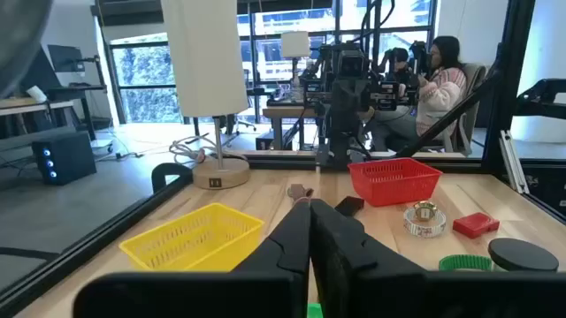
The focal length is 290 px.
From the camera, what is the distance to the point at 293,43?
2.606 meters

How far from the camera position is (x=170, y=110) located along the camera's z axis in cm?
493.7

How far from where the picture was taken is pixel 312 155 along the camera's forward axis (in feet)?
2.654

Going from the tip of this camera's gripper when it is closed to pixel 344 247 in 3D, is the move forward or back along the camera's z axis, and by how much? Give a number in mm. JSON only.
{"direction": "back", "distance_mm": 41}

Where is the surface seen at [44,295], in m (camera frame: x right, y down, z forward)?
(-0.299, 0.167, 0.354)

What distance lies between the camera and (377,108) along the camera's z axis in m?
0.575

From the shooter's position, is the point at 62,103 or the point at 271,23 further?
the point at 271,23

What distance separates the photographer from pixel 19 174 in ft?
10.653

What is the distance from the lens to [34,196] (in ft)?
9.363

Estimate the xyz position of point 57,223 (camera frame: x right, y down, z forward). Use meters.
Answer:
(-1.840, 0.502, 2.289)

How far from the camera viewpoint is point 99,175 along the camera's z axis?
3.387m

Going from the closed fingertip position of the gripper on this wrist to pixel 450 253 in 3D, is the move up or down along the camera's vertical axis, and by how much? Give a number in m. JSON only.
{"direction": "down", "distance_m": 0.111}

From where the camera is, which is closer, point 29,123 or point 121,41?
point 29,123

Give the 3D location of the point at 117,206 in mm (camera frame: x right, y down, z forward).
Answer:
(-1513, 401, 2568)

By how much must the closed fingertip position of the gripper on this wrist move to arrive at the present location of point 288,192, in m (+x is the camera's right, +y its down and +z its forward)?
(-0.002, 0.046, 0.506)

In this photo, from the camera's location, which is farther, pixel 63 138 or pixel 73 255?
pixel 63 138

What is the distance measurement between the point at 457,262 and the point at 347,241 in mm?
375

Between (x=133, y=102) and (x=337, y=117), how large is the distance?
524.0 centimetres

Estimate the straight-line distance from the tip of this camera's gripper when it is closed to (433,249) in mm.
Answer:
380

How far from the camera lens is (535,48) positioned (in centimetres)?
325.2

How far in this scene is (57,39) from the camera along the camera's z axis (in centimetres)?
396.4

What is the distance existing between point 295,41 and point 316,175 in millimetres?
2190

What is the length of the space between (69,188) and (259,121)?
2.716m

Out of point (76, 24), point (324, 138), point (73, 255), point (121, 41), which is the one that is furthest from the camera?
point (121, 41)

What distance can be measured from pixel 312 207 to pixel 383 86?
52.2 cm

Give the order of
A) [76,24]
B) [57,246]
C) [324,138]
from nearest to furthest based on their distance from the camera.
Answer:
1. [324,138]
2. [57,246]
3. [76,24]

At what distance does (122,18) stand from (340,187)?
17.701 feet
